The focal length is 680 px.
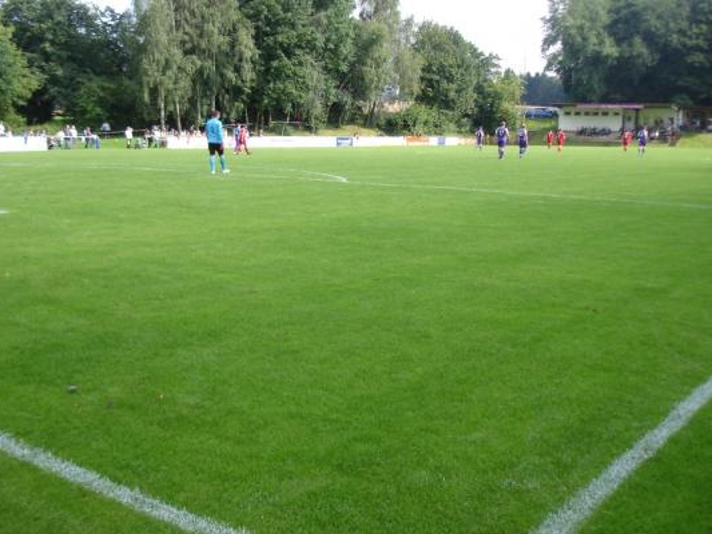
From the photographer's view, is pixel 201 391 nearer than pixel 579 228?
Yes

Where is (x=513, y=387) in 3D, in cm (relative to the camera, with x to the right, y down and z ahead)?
(108, 83, 470)

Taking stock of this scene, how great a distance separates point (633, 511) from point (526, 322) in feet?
9.74

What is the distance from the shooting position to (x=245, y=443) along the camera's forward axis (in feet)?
12.7

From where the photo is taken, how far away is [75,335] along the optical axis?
18.6 feet

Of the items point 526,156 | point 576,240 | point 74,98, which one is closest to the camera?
point 576,240

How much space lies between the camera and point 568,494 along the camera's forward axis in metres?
3.43

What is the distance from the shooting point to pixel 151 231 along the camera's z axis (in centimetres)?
1075

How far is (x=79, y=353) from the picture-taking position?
17.3 ft

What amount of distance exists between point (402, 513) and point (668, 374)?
2.72 metres

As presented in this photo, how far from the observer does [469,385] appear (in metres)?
4.73

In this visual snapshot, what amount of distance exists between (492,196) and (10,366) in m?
13.0

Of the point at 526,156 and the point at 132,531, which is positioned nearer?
the point at 132,531

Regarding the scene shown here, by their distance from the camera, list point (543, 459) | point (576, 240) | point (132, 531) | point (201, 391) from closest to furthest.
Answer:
1. point (132, 531)
2. point (543, 459)
3. point (201, 391)
4. point (576, 240)

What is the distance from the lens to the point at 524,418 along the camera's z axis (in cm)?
424

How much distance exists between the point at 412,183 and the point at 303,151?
91.4 feet

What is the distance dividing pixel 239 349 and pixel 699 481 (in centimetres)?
329

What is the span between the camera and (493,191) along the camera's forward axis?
694 inches

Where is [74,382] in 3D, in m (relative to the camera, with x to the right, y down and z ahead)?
(-1.96, 0.80, 4.70)

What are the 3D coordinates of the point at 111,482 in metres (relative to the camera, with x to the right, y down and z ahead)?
(-1.24, 1.10, 3.45)

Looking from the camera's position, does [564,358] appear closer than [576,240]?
Yes

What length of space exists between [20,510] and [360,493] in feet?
5.33

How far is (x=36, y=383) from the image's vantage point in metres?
4.66
